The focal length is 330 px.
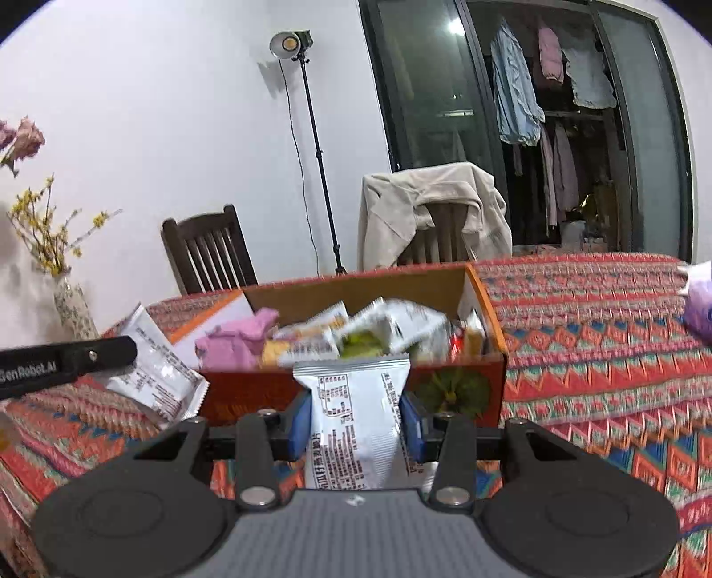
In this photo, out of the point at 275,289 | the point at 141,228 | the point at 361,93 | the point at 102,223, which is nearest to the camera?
the point at 275,289

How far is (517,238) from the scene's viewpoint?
291.0 centimetres

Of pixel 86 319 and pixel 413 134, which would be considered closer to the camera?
pixel 86 319

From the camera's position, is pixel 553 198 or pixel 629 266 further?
pixel 553 198

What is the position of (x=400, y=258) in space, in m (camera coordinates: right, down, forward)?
(0.163, -0.233, 1.217)

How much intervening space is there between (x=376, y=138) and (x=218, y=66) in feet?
3.20

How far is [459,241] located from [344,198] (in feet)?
2.91

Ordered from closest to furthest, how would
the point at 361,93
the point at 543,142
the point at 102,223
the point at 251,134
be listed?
the point at 102,223 → the point at 251,134 → the point at 361,93 → the point at 543,142

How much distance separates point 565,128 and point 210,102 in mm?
3119

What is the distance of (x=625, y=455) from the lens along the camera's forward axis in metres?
0.16

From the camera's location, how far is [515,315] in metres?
0.40

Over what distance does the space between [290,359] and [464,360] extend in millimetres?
159

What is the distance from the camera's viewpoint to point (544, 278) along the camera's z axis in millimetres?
500

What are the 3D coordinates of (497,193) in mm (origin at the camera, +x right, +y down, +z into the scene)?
(501, -455, 1042)

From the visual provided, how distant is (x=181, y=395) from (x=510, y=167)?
3.19m

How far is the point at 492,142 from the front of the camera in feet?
5.36

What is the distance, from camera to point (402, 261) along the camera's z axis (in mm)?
1222

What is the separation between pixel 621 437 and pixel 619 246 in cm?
378.0

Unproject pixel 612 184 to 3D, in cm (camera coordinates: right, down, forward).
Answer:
(279.5, -149.0, 258.0)

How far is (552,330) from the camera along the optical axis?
0.34m

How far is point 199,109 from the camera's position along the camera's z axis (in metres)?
0.98

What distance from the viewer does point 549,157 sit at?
7.887ft

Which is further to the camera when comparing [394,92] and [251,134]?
[394,92]
